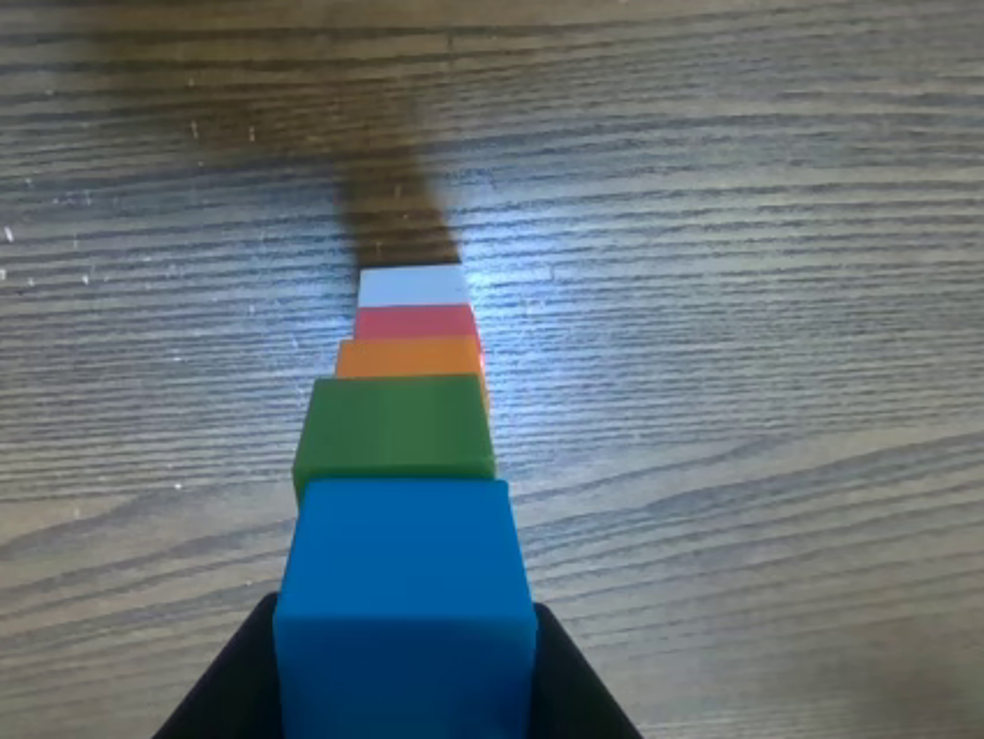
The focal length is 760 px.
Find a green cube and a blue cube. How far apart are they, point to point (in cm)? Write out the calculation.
Green cube: pixel (398, 426), depth ≈ 10.8 cm
Blue cube: pixel (403, 617), depth ≈ 7.6 cm
Offset across the image ≈ 1.9 cm
Depth offset = 10.8 − 7.6 = 3.2 cm
Distance = √(offset across the image² + depth offset²) = √(1.9² + 3.2²) = 3.7 cm
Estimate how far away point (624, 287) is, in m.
0.195
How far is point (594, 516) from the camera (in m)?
0.231
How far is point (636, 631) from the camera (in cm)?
25.5
